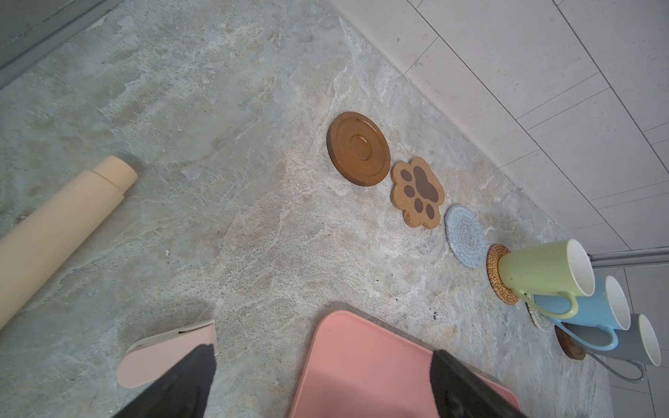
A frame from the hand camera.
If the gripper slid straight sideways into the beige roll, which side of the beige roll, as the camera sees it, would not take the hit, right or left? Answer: left
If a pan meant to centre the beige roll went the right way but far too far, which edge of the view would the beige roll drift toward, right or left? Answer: right
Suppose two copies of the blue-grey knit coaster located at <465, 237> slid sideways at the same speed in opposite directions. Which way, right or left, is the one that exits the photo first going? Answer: right
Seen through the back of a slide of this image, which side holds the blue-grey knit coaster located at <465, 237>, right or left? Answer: left
